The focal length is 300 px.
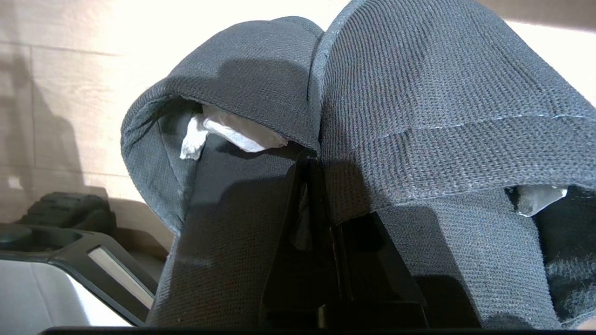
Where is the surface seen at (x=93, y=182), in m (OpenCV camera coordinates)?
(-0.347, 0.023, 0.502)

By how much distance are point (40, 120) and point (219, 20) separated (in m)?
0.334

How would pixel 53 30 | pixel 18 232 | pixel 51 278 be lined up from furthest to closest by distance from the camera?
pixel 53 30 → pixel 18 232 → pixel 51 278

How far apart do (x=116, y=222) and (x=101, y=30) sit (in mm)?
314

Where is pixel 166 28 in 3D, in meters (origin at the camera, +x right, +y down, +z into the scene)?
(-0.207, -0.221, 0.468)

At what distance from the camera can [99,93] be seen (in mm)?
481

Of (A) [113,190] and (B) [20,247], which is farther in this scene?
(A) [113,190]

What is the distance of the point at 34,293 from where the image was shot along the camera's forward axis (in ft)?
0.892

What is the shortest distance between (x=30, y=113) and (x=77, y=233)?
0.287 meters

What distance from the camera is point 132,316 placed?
0.291 m

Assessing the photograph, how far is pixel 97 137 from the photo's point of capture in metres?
0.491

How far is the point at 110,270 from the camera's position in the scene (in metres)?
0.309

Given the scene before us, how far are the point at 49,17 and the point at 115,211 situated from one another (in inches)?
12.58

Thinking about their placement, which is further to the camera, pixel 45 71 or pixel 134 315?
pixel 45 71

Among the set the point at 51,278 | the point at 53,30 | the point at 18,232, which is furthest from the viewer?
the point at 53,30

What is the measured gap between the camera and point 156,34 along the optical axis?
46.9cm

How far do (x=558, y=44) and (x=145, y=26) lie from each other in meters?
0.674

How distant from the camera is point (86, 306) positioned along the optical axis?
10.88 inches

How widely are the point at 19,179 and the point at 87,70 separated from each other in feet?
0.715

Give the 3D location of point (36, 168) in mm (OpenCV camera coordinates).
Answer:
(-438, 0, 495)

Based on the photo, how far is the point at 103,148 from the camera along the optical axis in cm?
49.5

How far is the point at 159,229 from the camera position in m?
0.518

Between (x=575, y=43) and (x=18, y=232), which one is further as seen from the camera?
(x=575, y=43)
